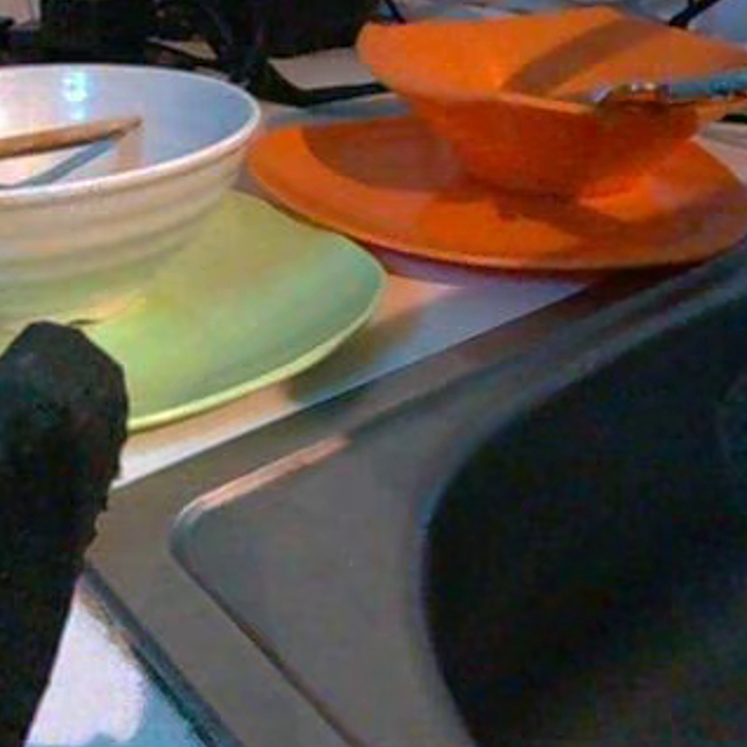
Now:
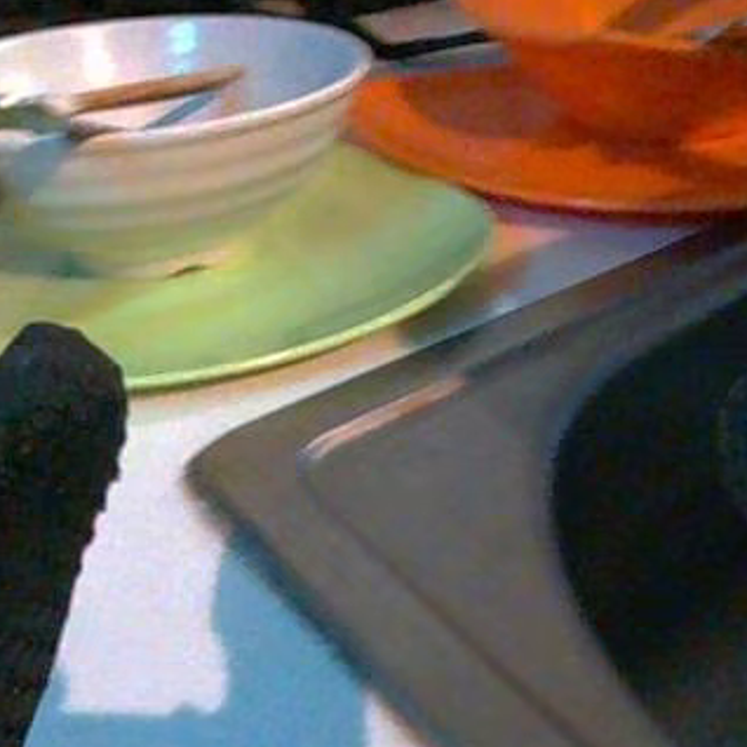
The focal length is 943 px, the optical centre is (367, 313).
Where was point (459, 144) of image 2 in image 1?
[360, 195]
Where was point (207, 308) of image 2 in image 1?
hidden
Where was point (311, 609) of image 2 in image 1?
[172, 682]
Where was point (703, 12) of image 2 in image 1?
[597, 74]
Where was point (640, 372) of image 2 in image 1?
[523, 429]
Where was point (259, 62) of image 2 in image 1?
[153, 114]
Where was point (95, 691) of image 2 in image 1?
out of view
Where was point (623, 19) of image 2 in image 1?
[521, 80]
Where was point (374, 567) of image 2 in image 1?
[240, 636]
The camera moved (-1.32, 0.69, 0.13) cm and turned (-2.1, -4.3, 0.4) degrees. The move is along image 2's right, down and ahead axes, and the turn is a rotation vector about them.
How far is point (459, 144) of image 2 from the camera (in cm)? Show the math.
Match in image 1: (360, 195)
Lens distortion: small
Without the rotation = (360, 195) rotated by (2.1, 4.3, -0.4) degrees = (430, 159)
Disparity in x = 430 - 459 = -29 px
Pixels from centre = 430 - 367 = 63 px
Depth = (focal length × move right - pixels from centre × move ahead) / disparity = (943 × (-1.32) - 63 × 0.13) / (-29) = (-1244.76 - 8.19) / (-29) = -1252.95 / (-29) = 43.2 cm
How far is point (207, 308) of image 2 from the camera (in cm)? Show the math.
Match in image 1: hidden, so can't triangulate
Estimated depth ≈ 29.2 cm
